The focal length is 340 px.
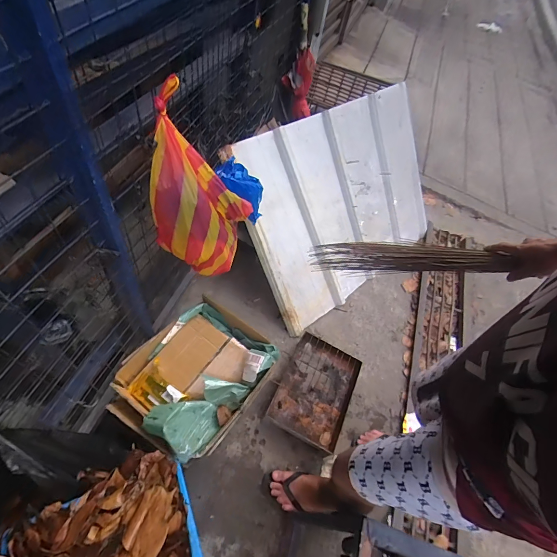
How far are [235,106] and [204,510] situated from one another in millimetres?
1268

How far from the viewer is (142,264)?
945 millimetres

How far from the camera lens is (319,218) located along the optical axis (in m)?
1.480

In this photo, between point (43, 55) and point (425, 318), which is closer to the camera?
point (43, 55)

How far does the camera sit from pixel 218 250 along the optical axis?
35.48 inches

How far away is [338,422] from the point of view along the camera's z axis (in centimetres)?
120.7

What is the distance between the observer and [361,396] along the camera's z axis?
1.325 metres

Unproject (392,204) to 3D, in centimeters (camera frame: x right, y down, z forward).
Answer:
(57.8, -37.4, 170.3)

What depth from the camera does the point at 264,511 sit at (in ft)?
3.414

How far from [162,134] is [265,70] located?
77.1cm

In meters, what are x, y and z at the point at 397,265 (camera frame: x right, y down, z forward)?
(0.295, -0.033, 0.838)

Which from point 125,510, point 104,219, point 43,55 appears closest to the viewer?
point 43,55

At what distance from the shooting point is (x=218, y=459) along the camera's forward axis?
3.551ft

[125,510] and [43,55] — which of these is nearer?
[43,55]

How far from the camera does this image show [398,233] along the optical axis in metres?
1.766

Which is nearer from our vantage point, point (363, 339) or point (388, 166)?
point (363, 339)

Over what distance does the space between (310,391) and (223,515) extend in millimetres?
467

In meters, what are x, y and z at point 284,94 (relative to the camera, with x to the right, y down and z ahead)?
(0.024, -0.810, 1.485)

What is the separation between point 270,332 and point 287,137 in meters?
0.771

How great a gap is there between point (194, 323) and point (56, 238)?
0.508 metres

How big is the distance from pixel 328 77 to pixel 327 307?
124.8cm

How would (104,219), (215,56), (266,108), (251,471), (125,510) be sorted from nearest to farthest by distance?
(125,510)
(104,219)
(215,56)
(251,471)
(266,108)

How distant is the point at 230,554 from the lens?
0.968 m
